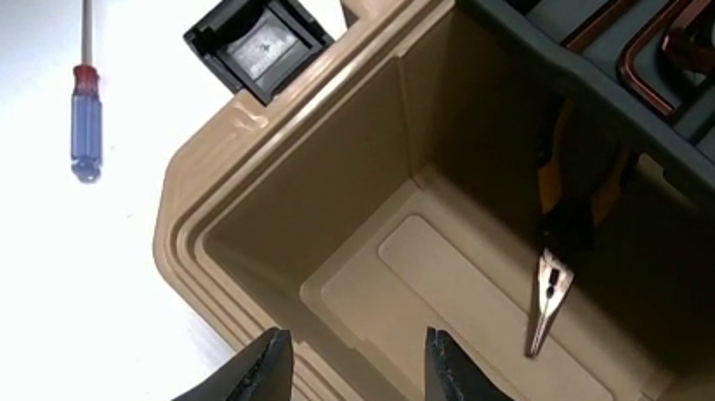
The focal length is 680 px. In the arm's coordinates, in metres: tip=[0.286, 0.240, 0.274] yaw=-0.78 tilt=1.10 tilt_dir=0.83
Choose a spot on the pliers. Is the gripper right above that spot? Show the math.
Pliers: at (568, 217)
Where the gripper would land: (407, 389)
Gap right in the picture ≈ 0.095 m
Gap up in the picture ≈ 0.100 m
Picture right, in the arm's axes = (cos(yaw), sin(yaw)) = (cos(-0.78), sin(-0.78)) = (0.711, -0.703)
Picture up, in the arm's axes = (-sin(yaw), cos(yaw)) = (0.703, 0.711)
Move = gap right × picture right + gap up × picture up = 0.095 × (0.711, -0.703) + 0.100 × (0.703, 0.711) = (0.138, 0.004) m
Target = tip + move = (0.286, 0.240) + (0.138, 0.004) = (0.424, 0.244) m
Distance to move = √(0.138² + 0.004²) = 0.138 m
Lined up (within 0.02 m)? 0.138 ≥ 0.02, so no
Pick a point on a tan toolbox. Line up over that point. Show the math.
Tan toolbox: at (344, 212)
Where the gripper would land: (407, 389)
Gap right in the picture ≈ -0.032 m
Gap up in the picture ≈ 0.094 m
Picture right, in the arm's axes = (cos(yaw), sin(yaw)) = (cos(-0.78), sin(-0.78)) = (0.711, -0.703)
Picture up, in the arm's axes = (-sin(yaw), cos(yaw)) = (0.703, 0.711)
Move = gap right × picture right + gap up × picture up = -0.032 × (0.711, -0.703) + 0.094 × (0.703, 0.711) = (0.043, 0.089) m
Target = tip + move = (0.286, 0.240) + (0.043, 0.089) = (0.329, 0.329) m
Distance to move = √(0.043² + 0.089²) = 0.099 m
Lined up to begin with (within 0.02 m)? 0.099 ≥ 0.02, so no
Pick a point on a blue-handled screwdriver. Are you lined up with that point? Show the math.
Blue-handled screwdriver: at (85, 129)
Where the gripper would land: (407, 389)
Gap right in the picture ≈ -0.207 m
Gap up in the picture ≈ 0.164 m
Picture right, in the arm's axes = (cos(yaw), sin(yaw)) = (cos(-0.78), sin(-0.78)) = (0.711, -0.703)
Picture up, in the arm's axes = (-sin(yaw), cos(yaw)) = (0.703, 0.711)
Move = gap right × picture right + gap up × picture up = -0.207 × (0.711, -0.703) + 0.164 × (0.703, 0.711) = (-0.032, 0.262) m
Target = tip + move = (0.286, 0.240) + (-0.032, 0.262) = (0.254, 0.502) m
Distance to move = √((-0.032)² + 0.262²) = 0.264 m
Lined up (within 0.02 m)? 0.264 ≥ 0.02, so no
